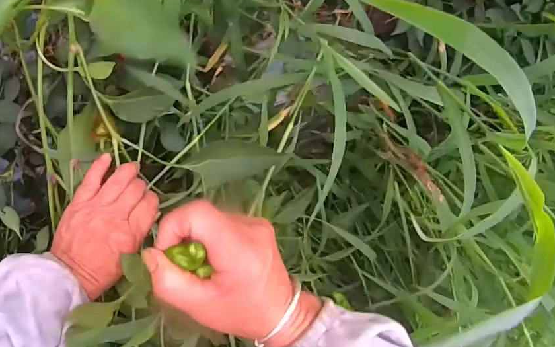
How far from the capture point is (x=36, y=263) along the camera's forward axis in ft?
0.982

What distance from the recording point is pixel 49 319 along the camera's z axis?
289 millimetres

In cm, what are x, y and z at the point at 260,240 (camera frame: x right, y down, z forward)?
(-1.0, 4.2, 25.2)

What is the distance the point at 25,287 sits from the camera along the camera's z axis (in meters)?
0.290

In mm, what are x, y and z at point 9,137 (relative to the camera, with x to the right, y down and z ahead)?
(-306, -33, 390)

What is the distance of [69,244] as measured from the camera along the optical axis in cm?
33.2

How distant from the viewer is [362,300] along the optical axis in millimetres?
581

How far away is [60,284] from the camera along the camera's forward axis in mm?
306

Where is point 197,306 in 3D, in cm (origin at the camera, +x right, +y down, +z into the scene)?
(-4.8, 8.5, 24.5)

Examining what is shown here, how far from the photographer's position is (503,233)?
44.7cm

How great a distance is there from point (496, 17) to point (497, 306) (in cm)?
36.7

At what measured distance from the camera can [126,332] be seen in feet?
1.031

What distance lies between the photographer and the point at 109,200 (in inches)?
13.67
